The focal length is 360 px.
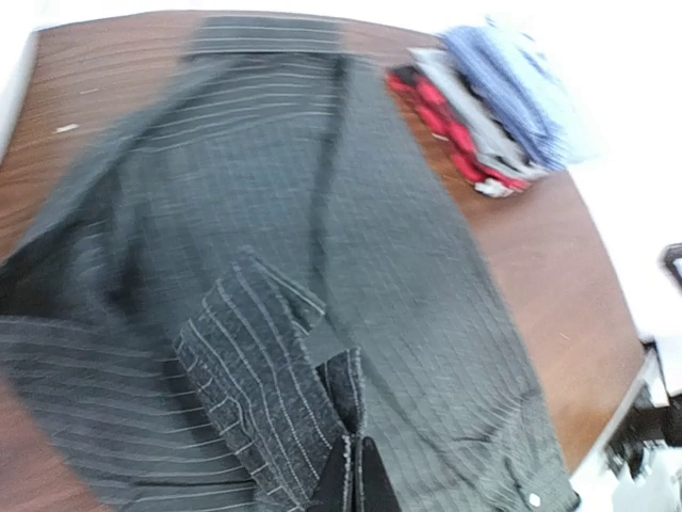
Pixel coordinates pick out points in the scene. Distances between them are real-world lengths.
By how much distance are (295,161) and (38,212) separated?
217mm

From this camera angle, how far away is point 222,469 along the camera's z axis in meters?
0.20

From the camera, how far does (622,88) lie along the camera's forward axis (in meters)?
0.47

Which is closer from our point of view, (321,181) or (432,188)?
(321,181)

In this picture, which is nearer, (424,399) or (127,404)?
(127,404)

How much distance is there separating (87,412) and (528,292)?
441 millimetres

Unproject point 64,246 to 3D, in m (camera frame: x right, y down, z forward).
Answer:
(-0.197, -0.014, 0.193)

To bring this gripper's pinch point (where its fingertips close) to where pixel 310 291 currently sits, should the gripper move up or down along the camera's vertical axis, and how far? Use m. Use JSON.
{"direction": "up", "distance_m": 0.034}

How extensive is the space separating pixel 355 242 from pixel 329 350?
91 mm

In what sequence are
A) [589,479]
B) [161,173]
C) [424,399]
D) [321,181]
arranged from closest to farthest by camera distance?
[161,173] → [424,399] → [321,181] → [589,479]

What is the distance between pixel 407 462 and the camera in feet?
0.83

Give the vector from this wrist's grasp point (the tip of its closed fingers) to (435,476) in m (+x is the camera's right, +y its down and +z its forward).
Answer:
(0.069, 0.119, 0.162)

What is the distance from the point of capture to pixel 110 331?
0.19 meters

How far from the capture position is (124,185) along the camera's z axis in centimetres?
22.3

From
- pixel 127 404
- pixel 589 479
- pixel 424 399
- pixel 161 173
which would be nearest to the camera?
pixel 127 404

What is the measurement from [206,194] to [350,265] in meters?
0.13

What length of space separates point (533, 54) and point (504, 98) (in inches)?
5.06

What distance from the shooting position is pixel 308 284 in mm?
273

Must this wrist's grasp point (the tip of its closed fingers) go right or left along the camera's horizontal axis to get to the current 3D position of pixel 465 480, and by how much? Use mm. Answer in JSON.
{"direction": "right", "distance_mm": 97}

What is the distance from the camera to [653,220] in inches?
19.49

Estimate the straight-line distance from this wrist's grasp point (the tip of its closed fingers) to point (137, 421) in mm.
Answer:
168

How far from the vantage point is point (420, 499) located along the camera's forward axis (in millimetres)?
242

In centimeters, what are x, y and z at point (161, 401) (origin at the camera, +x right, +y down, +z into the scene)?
(-11.8, 8.4, 19.3)

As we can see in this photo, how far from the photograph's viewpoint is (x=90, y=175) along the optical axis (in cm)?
20.2

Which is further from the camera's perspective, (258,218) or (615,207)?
(615,207)

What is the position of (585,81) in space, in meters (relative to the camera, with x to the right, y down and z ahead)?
(0.462, -0.362, 0.534)

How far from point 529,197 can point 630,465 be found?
1.483 feet
